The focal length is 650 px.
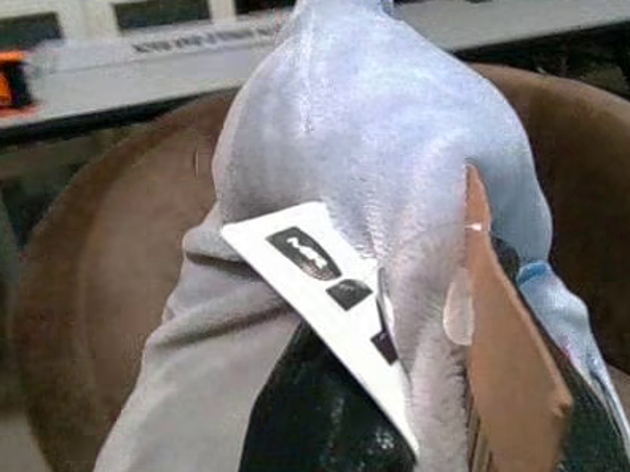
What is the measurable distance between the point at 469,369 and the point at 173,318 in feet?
0.242

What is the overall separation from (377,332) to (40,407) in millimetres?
664

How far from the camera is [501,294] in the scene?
0.207 feet

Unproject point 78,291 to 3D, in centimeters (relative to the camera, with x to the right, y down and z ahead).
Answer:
(-24.3, 5.6, 68.7)

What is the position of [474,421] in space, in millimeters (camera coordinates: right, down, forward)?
(16, 18, 64)

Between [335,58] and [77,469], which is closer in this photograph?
[335,58]

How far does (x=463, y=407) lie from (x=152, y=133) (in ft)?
2.781

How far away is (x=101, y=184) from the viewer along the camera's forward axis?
79.1 centimetres

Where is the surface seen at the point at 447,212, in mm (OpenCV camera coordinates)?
(18, -3, 87)

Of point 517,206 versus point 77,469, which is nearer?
point 517,206

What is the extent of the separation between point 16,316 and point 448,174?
67.0 centimetres

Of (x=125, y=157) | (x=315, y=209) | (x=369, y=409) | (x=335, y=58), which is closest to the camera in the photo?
(x=369, y=409)

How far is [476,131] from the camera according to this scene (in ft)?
0.339

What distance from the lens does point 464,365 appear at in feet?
0.230

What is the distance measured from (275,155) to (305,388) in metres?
0.051

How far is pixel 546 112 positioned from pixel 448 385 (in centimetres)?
87.0

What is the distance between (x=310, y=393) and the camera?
68mm

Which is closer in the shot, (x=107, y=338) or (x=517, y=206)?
(x=517, y=206)

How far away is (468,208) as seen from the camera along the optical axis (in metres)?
0.087

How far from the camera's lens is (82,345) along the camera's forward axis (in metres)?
0.671

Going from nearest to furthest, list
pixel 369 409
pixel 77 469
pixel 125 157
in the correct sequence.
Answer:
pixel 369 409 → pixel 77 469 → pixel 125 157

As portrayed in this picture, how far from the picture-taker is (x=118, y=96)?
1.013 metres

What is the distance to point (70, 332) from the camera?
0.670m
